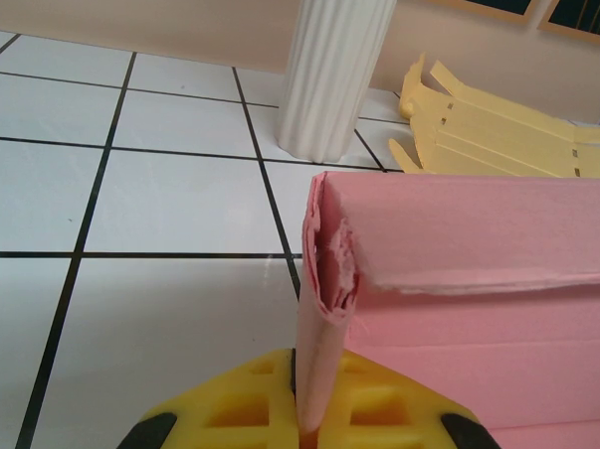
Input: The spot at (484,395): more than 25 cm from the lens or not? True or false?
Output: false
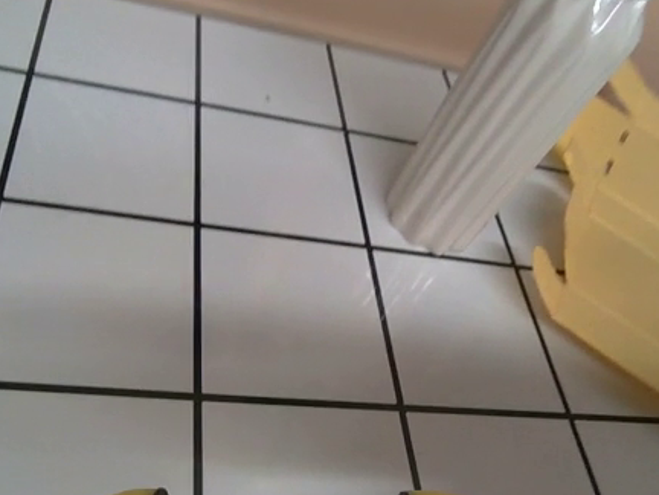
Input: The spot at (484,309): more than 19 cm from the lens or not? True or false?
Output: true
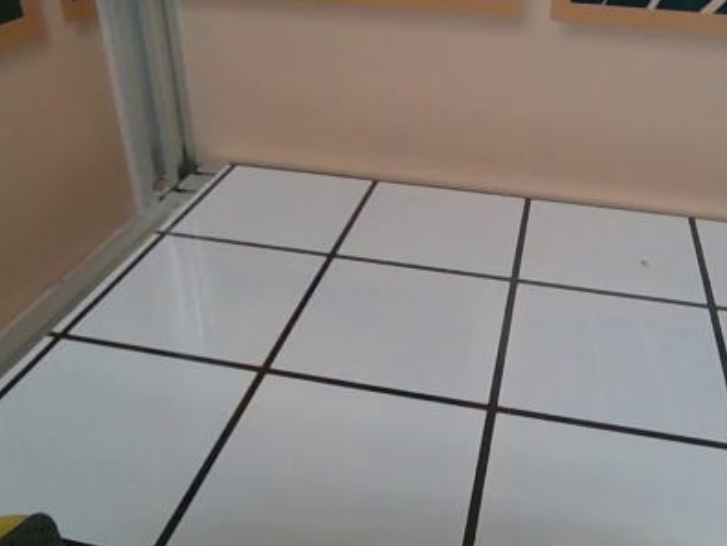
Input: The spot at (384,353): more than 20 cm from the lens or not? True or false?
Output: true
